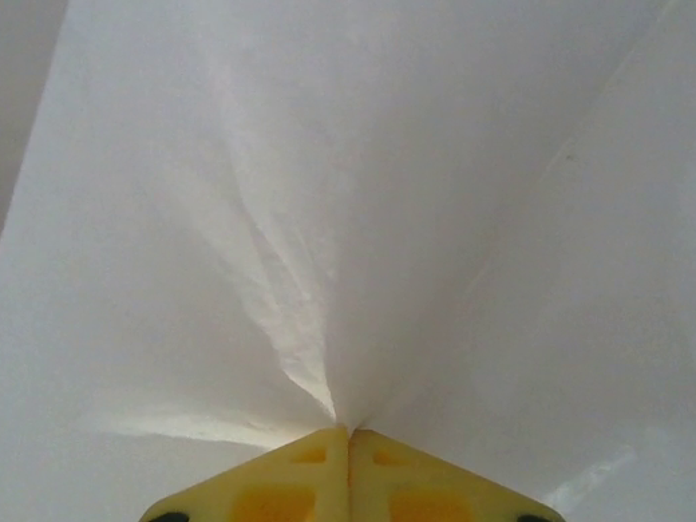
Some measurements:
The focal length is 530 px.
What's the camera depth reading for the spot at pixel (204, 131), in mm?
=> 162 mm.
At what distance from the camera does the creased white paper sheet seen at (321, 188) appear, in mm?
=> 160 mm.
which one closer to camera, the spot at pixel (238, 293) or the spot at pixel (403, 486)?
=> The spot at pixel (403, 486).
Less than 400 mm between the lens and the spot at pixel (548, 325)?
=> Yes.
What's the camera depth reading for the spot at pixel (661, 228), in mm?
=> 168 mm.
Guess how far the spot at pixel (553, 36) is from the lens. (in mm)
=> 157 mm.
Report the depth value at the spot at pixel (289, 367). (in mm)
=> 162 mm.
